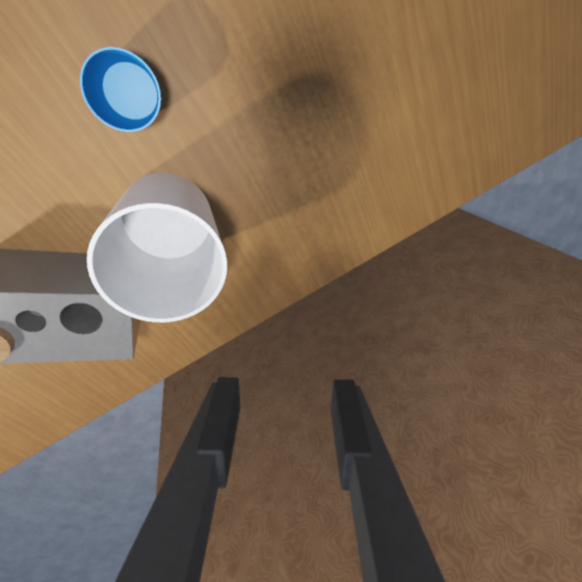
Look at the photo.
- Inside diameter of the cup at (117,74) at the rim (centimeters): 4.7
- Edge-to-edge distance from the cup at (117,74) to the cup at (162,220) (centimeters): 3.7
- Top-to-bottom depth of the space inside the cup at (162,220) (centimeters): 10.4
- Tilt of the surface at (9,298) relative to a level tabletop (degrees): 1
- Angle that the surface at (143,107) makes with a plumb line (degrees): 90
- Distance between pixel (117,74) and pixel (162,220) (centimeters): 11.6
